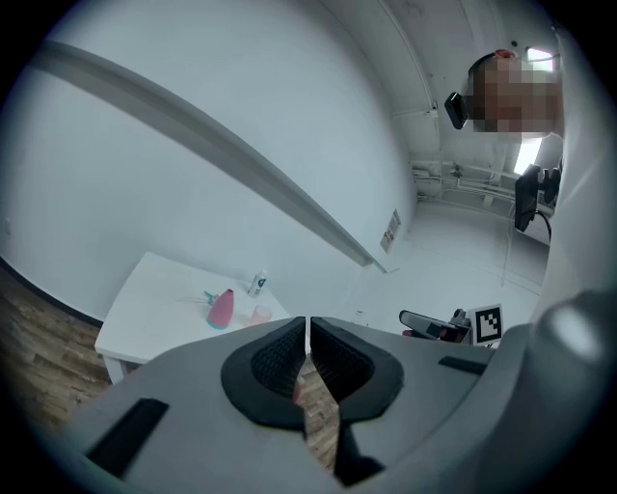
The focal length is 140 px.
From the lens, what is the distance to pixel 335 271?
1.60m

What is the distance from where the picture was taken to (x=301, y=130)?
2.392 feet

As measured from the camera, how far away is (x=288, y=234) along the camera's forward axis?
1.09m

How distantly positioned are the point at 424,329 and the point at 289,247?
3.336 feet

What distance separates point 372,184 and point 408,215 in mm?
1391

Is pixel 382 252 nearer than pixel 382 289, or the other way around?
pixel 382 252

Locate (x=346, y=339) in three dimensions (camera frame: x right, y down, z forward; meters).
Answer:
(0.020, 0.050, 0.072)

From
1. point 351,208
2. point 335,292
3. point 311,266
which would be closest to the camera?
point 351,208

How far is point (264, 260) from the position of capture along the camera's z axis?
3.357 feet

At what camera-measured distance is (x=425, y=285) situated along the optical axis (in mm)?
1893

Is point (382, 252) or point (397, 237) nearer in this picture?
point (382, 252)

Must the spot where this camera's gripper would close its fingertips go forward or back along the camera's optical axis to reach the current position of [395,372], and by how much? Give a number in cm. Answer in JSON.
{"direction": "back", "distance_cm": 6.8}

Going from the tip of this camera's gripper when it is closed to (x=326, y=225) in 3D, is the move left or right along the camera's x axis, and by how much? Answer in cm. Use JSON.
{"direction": "right", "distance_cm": 13.0}

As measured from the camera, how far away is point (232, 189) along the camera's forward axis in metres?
0.75

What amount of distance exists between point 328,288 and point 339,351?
160.6 cm

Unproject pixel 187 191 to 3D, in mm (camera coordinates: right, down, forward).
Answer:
(-652, -299, 604)

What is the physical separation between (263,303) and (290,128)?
3.370 ft

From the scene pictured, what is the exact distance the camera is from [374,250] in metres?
1.72

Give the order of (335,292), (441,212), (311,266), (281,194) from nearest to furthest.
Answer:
1. (281,194)
2. (311,266)
3. (335,292)
4. (441,212)

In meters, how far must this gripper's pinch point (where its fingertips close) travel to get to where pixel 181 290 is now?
0.67

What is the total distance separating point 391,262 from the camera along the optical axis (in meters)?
2.31

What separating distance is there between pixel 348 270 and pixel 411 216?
5.586ft

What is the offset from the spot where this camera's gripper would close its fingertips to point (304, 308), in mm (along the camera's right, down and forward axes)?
(-81, 582, 1356)

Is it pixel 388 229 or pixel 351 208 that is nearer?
pixel 351 208

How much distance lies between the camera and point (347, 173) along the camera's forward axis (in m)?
1.06

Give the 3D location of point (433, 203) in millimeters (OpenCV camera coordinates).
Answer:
(2283, -841, 2189)

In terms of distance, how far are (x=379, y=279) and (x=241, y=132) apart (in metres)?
2.55
